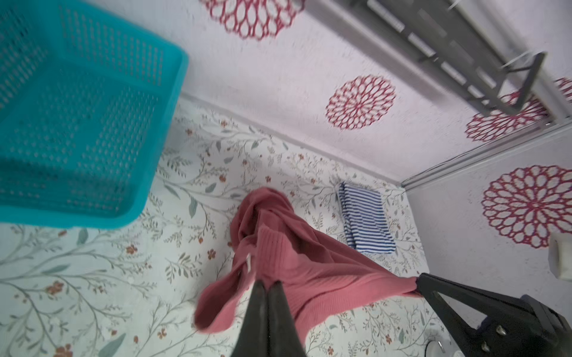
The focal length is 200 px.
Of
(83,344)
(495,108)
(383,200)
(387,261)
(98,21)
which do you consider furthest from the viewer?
(383,200)

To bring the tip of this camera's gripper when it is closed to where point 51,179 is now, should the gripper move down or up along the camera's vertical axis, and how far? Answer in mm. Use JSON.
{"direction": "up", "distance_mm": 47}

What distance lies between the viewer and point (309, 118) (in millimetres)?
568

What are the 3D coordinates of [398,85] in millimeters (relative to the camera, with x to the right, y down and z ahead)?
(304, -204, 477)

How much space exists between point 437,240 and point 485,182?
23.0cm

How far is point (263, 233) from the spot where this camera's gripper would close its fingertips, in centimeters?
2.6

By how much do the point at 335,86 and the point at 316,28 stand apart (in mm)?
136

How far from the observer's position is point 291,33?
392 millimetres

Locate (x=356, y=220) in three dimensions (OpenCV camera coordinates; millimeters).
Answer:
(234, 111, 549)

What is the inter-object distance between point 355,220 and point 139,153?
1.736 ft

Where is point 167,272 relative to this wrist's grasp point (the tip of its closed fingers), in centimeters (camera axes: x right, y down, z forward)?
(-16.8, 9.4, 23.2)

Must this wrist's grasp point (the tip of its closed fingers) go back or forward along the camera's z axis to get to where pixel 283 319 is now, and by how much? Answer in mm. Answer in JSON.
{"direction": "back", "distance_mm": 27}

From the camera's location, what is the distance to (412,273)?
591 mm

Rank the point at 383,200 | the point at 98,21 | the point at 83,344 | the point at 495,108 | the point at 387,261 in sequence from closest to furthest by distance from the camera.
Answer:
1. the point at 83,344
2. the point at 98,21
3. the point at 495,108
4. the point at 387,261
5. the point at 383,200

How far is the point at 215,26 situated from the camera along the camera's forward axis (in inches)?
15.05

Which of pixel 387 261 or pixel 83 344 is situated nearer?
pixel 83 344

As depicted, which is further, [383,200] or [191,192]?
[383,200]

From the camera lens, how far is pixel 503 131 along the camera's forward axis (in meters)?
0.59

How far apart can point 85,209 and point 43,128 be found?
0.15m

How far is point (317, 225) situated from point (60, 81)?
588mm

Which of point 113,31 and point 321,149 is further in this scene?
point 321,149

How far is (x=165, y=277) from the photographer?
0.32 meters

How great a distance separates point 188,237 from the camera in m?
0.36

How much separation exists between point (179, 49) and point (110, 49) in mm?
128

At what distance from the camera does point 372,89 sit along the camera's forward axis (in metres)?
0.49

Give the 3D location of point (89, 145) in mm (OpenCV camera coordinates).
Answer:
(-313, -50, 345)

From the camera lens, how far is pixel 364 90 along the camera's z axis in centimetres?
49.1
